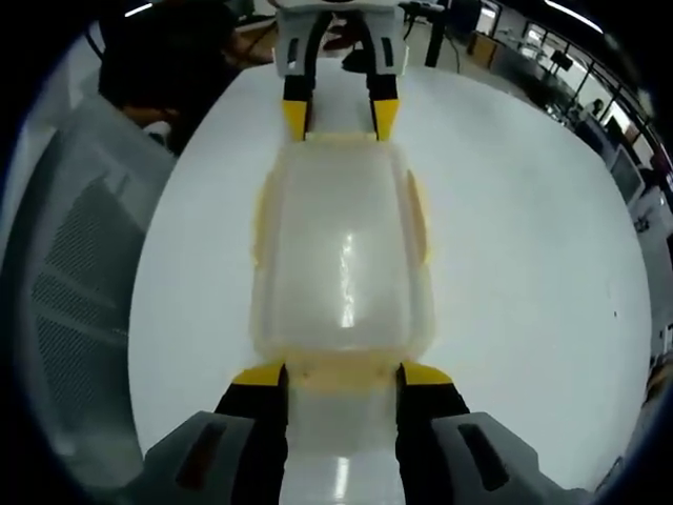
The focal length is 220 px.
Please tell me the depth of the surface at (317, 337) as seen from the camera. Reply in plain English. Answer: Around 125 mm.
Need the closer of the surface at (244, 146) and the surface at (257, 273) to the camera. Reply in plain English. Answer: The surface at (257, 273), I think.
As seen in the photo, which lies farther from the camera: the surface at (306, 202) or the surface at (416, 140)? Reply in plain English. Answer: I'd go with the surface at (416, 140).
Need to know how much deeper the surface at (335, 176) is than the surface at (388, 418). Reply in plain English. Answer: 62 mm behind.
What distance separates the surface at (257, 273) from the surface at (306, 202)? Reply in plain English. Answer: Roughly 62 mm.
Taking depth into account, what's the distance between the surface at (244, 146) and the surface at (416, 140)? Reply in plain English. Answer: Approximately 175 mm.
